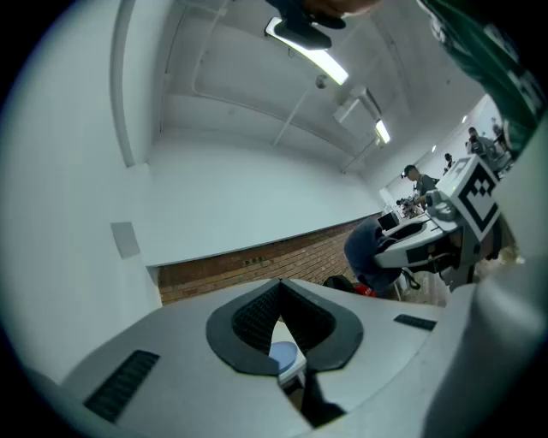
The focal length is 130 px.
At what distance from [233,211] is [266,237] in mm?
392

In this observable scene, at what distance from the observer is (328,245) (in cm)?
173.0

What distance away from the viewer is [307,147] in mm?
2540

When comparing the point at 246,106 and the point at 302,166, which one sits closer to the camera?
the point at 246,106

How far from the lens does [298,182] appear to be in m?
1.896

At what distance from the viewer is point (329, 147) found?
269.4 centimetres

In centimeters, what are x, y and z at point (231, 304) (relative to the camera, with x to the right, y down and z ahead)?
(-2.7, 5.5, 6.9)

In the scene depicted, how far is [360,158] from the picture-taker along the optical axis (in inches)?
124.05

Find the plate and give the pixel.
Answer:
(282, 352)

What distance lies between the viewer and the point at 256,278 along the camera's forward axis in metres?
1.098

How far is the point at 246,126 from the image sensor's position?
5.796 feet

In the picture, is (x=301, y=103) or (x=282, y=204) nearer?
(x=282, y=204)

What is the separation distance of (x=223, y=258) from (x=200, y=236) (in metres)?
0.282

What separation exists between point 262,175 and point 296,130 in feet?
4.268

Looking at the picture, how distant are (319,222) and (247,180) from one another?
1069 millimetres

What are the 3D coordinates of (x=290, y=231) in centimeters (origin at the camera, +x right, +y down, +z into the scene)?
(17.2, 16.1, 135.9)

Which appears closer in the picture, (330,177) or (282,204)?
(282,204)

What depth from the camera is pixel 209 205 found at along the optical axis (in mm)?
1078
